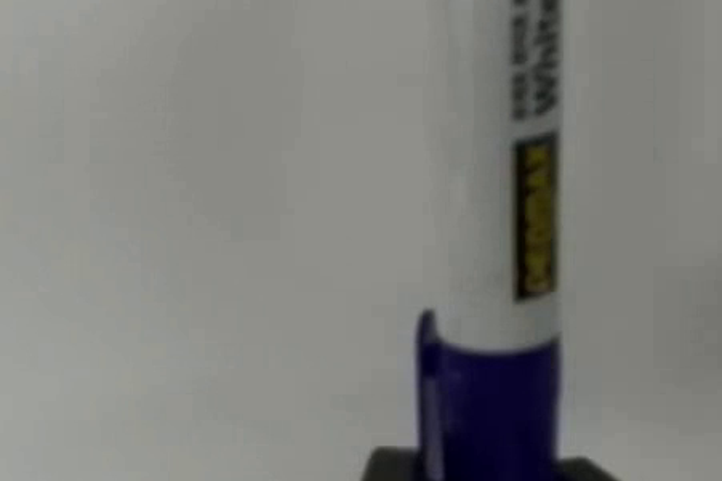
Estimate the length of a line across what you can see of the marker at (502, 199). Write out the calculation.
Actual size ≈ 1.4 cm
Endpoints: (440, 198), (558, 200)
Size in pixels = √((558 − 440)² + (200 − 198)²) = 118 px
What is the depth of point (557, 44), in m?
0.13
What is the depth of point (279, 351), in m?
0.23
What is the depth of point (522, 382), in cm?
14.5
